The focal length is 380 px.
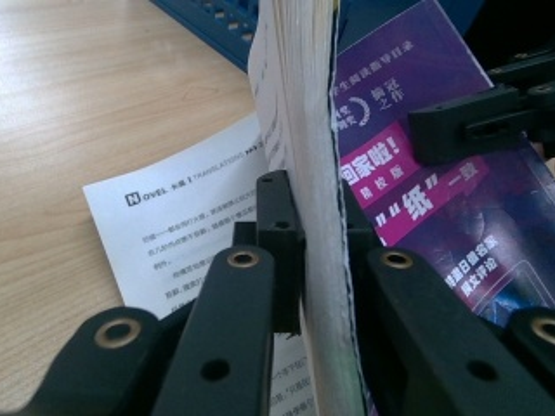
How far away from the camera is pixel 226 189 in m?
0.20

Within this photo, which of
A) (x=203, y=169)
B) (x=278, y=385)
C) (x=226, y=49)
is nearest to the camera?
(x=278, y=385)

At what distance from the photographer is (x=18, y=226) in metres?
0.17

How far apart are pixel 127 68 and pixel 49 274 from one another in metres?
0.18

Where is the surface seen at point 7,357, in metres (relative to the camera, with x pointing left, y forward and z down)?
(0.098, 0.133, 0.054)

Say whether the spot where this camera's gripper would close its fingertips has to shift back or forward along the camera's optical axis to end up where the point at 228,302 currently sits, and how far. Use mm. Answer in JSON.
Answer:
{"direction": "back", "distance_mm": 49}

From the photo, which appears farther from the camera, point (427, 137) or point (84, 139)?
point (84, 139)

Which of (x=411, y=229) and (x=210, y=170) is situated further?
(x=210, y=170)

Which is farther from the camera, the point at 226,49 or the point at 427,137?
the point at 226,49

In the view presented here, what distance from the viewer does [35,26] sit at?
283 millimetres

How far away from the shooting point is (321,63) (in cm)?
7.4

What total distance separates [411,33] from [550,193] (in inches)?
3.47

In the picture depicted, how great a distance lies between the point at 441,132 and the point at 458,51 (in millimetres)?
43

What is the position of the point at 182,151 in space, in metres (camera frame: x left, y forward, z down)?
(0.053, 0.210, -0.032)

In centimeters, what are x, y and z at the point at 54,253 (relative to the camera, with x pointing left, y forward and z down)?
(9.9, 16.4, 2.0)

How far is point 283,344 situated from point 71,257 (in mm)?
101

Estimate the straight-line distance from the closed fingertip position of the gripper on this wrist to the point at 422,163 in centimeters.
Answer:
7.2

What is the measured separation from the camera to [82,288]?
0.16 metres

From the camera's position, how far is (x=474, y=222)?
6.06 inches

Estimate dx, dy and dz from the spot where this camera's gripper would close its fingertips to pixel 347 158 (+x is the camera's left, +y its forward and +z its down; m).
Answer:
(-0.020, 0.044, -0.027)

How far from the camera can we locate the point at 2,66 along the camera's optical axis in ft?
0.80

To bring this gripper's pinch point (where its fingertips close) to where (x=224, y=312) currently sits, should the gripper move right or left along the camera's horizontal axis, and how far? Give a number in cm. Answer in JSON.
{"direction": "left", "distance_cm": 1.8}

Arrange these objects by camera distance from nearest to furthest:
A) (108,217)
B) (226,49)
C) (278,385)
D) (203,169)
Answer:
(278,385) → (108,217) → (203,169) → (226,49)

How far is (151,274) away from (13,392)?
63mm

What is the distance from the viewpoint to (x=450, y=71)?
161mm

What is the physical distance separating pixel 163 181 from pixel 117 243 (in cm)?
4.2

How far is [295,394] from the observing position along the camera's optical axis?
0.485ft
